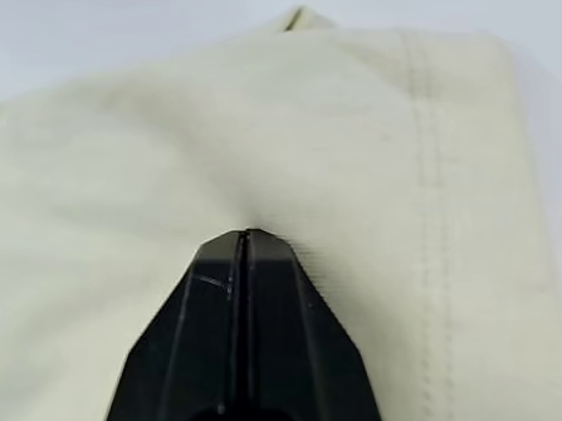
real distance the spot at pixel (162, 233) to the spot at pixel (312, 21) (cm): 7.8
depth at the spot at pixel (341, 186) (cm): 8.8
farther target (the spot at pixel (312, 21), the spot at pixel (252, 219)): spot at pixel (312, 21)
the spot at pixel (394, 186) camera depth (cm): 8.8
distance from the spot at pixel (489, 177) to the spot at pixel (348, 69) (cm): 4.2
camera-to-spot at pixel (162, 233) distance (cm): 10.2
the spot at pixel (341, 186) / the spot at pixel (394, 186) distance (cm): 1.2
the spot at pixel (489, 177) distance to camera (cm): 8.9
